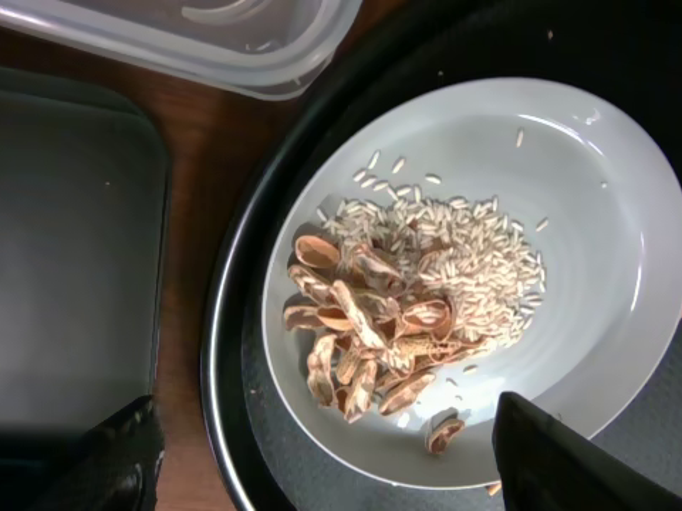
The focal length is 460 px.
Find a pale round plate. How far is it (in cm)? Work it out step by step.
Location: (584, 176)
Opposite edges: (272, 373), (678, 188)
Size in the image = sqrt((678 - 272)**2 + (373 - 188)**2) = 446 px
Real size ~ 18.5 cm
Distance = focal length * real size / size in the image = 460 * 18.5 / 446 = 19.1 cm
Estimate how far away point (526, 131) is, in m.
0.19
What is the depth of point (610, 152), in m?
0.19
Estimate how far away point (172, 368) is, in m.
0.21
